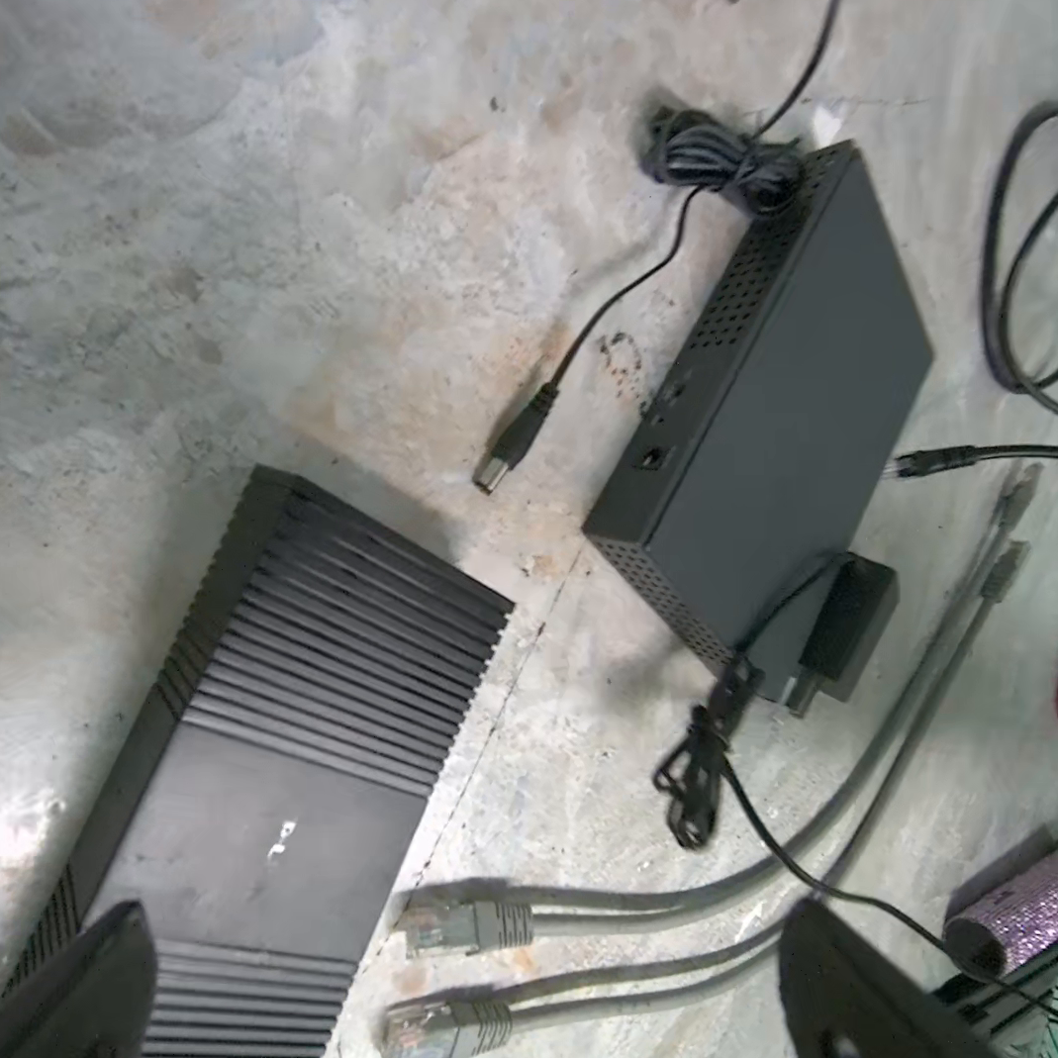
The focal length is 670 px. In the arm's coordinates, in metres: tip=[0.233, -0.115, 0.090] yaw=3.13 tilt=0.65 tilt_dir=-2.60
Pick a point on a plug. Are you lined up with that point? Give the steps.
Plug: pixel (431, 1032)
Going straight down, the gripper lands at: (309, 766)
Gap right in the image ~ 0.042 m
Gap up in the image ~ -0.098 m
Image right, in the arm's axes = (cos(yaw), sin(yaw)) = (cos(3.13), sin(3.13)) = (-1.000, 0.012)
Image up, in the arm's axes = (-sin(yaw), cos(yaw)) = (-0.012, -1.000)
Move = gap right * image right + gap up * image up = 0.042 * (-1.000, 0.012) + (-0.098) * (-0.012, -1.000) = (-0.041, 0.099) m
Target = tip + move = (0.233, -0.115) + (-0.041, 0.099) = (0.192, -0.016) m
Distance to move = sqrt((-0.041)**2 + 0.099**2) = 0.107 m
Lined up (within 0.02 m)? 0.107 >= 0.02, so no
